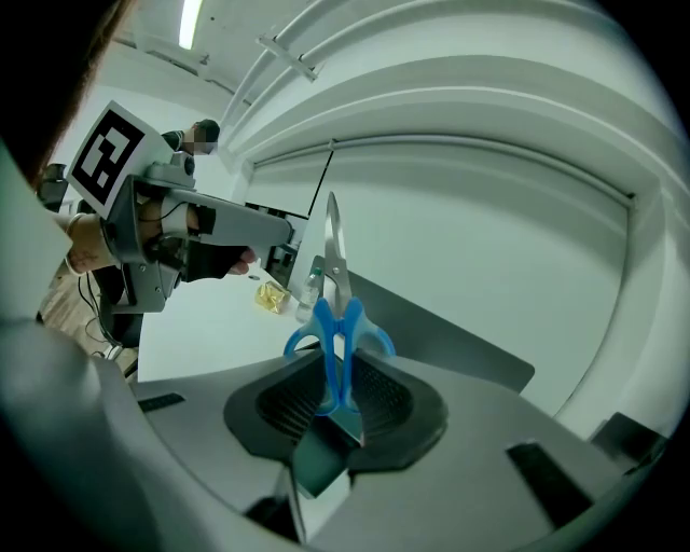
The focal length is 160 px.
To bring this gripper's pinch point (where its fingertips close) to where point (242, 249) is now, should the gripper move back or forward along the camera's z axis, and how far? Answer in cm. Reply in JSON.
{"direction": "forward", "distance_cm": 3.7}

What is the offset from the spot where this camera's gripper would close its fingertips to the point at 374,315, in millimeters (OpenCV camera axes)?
(104, 82, 395)

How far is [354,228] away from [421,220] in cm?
37.6

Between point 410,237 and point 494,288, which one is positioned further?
point 410,237

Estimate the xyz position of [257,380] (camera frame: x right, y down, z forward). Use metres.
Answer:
(-0.039, 0.049, 0.061)

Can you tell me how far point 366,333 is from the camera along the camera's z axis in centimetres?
10.6

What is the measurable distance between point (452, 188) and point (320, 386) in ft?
2.780

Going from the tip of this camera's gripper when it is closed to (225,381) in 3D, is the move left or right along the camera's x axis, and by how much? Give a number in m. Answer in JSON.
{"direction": "left", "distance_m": 0.046}

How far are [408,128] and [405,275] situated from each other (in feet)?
2.607

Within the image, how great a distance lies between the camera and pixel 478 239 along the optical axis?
541mm

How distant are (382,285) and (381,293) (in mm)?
316

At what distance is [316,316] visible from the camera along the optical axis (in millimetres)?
104

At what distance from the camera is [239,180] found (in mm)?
2025

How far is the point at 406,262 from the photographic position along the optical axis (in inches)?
28.59

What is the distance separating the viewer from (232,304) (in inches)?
21.14

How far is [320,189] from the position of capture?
112.5 centimetres

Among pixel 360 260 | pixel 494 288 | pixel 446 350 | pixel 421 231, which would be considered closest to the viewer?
pixel 446 350

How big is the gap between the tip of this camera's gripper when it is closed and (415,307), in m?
0.381

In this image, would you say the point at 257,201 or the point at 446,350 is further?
the point at 257,201

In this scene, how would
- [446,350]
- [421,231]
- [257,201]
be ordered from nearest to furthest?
[446,350] → [421,231] → [257,201]

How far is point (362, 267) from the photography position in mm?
871

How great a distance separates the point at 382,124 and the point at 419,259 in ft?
2.585

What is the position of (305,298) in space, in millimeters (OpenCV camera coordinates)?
(-143, 94, 591)

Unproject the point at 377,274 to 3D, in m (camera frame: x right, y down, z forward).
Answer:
(0.172, 0.008, 0.815)

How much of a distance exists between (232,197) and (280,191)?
124.2cm

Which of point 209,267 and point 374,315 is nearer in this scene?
point 209,267

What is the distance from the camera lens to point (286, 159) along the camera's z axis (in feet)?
4.920
